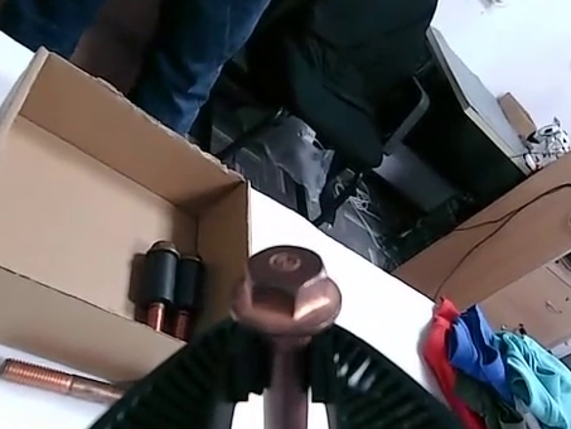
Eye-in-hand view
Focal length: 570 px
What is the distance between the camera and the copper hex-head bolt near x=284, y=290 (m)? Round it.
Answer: Approx. 0.1 meters.
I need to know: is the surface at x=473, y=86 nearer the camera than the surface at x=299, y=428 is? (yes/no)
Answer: No.
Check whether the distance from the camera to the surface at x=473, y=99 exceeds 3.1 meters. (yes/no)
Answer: No.
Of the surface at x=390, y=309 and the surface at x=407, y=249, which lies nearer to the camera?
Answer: The surface at x=390, y=309.
